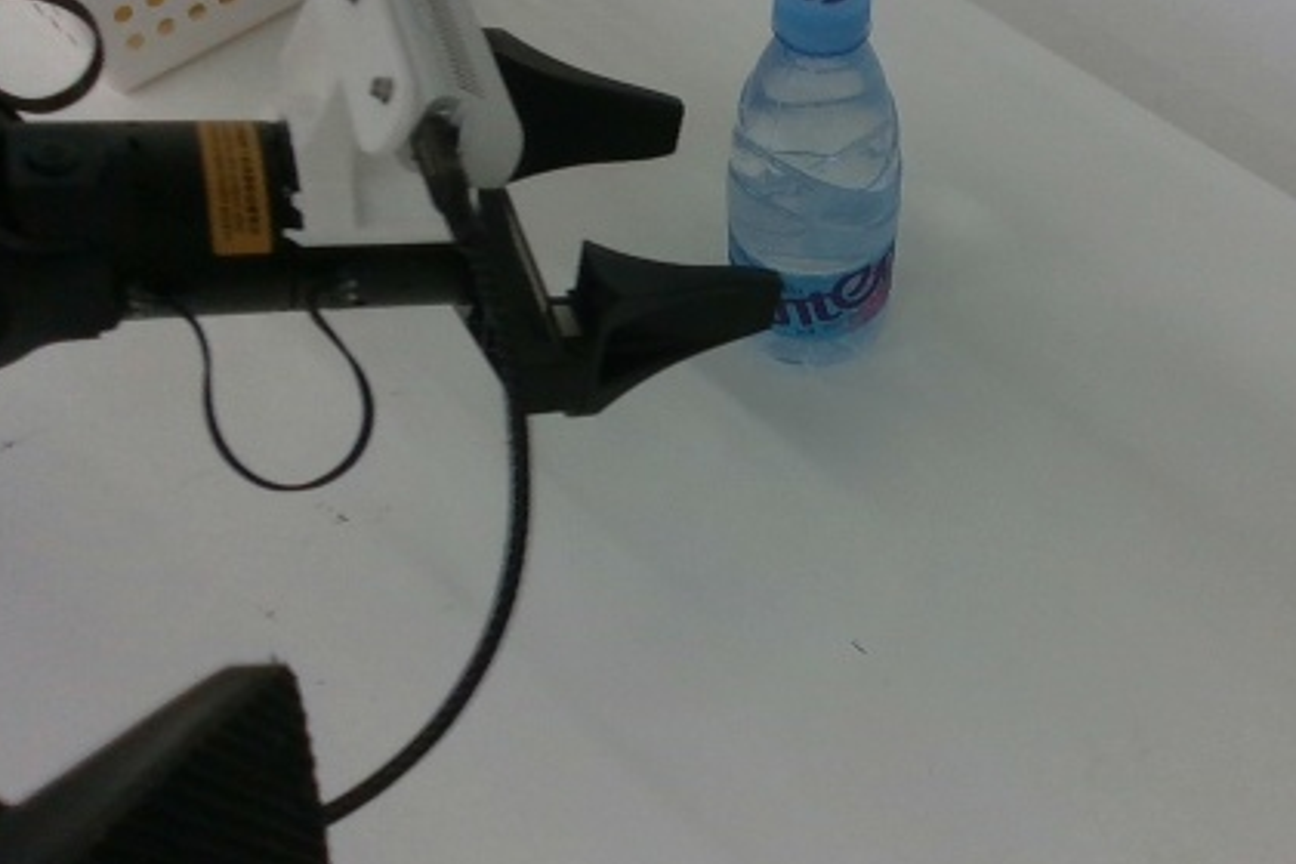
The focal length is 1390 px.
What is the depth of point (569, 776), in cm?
47.6
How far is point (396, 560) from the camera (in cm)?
51.9
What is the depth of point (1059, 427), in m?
0.568
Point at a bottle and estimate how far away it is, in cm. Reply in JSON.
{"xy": [819, 165], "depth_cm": 48.5}
